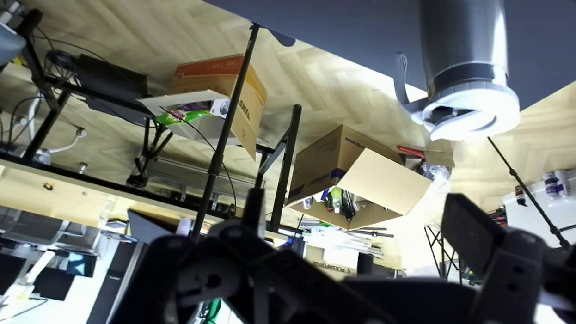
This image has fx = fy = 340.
**Question:** Which is the closer of the two, point (170, 126) or point (196, 210)? Answer in a sentence.
**Answer:** Of point (170, 126) and point (196, 210), the shallower in depth is point (196, 210).

**Question:** Which is the closer of the two, the open cardboard box at pixel (383, 181) or point (186, 198)? Answer in a sentence.
**Answer:** Of the open cardboard box at pixel (383, 181) and point (186, 198), the shallower in depth is the open cardboard box at pixel (383, 181).

**Question:** Which is the closer of the two, point (494, 182) or point (65, 43)? Answer in a sentence.
**Answer:** Of point (494, 182) and point (65, 43), the shallower in depth is point (65, 43).

**Question:** For the log: distance between point (186, 198) and point (386, 198)? No need to be exact. Answer in a sentence.
**Answer:** The direct distance between point (186, 198) and point (386, 198) works out to 233 cm.

**Question:** How far away does point (349, 130) sit from the point where this was shot? No need to be exact. Answer in a sentence.
**Answer:** The estimated depth of point (349, 130) from the camera is 208 cm.

**Question:** the depth at point (386, 198)? No need to be exact. Answer in a sentence.
**Answer:** Point (386, 198) has a depth from the camera of 196 cm.

**Question:** how far the open cardboard box at pixel (383, 181) from point (65, 43)
No need to be exact. Answer in a sentence.
**Answer:** The estimated distance from point (65, 43) to the open cardboard box at pixel (383, 181) is 189 cm.

